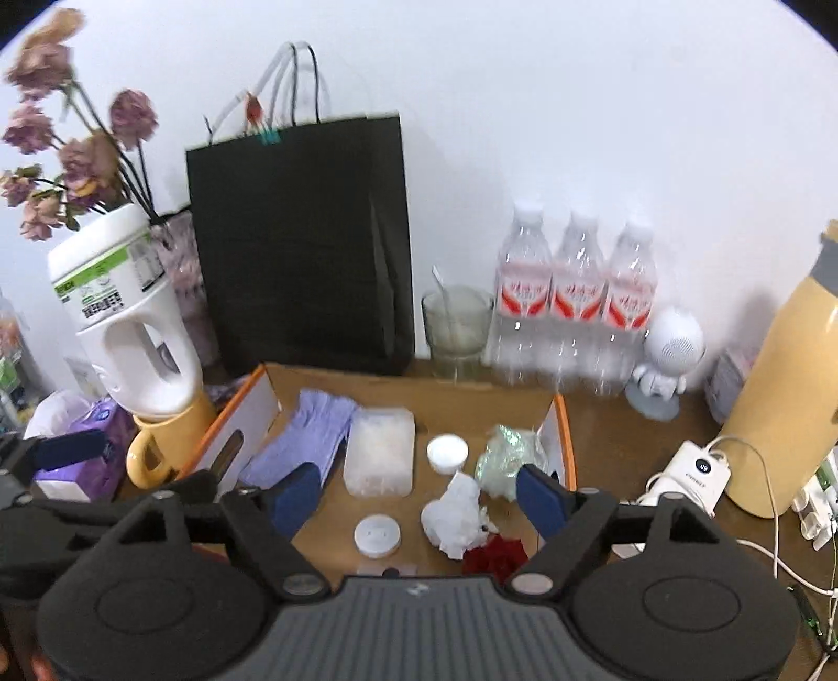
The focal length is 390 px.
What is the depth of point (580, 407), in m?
0.460
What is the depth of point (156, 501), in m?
0.075
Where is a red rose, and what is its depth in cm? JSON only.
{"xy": [495, 556], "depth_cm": 27.6}
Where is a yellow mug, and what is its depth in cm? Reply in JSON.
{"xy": [157, 446], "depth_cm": 35.1}
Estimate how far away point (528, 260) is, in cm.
40.5
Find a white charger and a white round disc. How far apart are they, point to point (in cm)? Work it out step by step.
White charger: at (692, 472), depth ≈ 31.2 cm
White round disc: at (377, 535), depth ≈ 31.9 cm
Difference across the image ≈ 31.2 cm
Depth difference = 31.9 - 31.2 = 0.7 cm
Total distance = √(difference across the image² + depth difference²) = √(31.2² + 0.7²) = 31.2 cm
